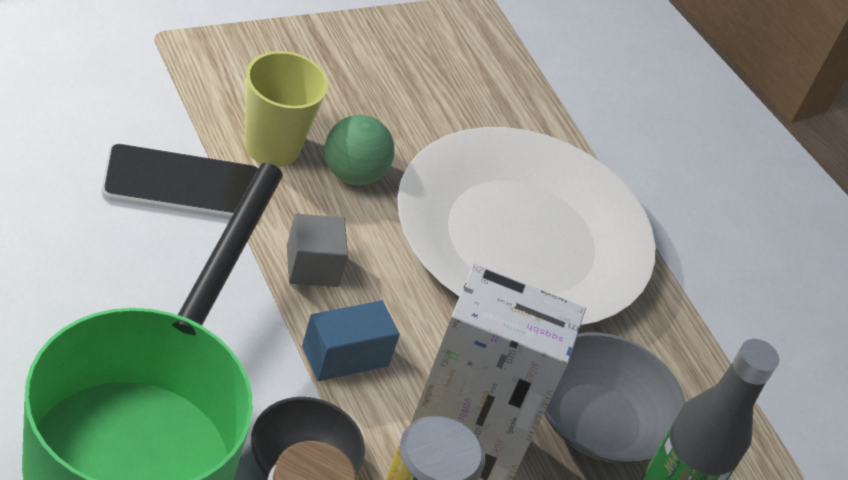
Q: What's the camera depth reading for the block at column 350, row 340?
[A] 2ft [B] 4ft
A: B
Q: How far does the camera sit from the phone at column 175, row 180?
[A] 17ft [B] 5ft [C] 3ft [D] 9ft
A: B
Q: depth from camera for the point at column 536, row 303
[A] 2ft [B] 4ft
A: B
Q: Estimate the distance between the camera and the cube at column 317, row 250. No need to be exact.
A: 5ft.
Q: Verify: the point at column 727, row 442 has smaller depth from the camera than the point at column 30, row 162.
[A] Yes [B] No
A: A
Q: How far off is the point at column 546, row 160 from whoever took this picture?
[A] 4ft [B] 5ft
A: B
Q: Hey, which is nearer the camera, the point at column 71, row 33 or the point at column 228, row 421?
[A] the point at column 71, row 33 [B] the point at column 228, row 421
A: B
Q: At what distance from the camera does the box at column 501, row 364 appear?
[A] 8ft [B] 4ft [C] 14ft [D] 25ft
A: B
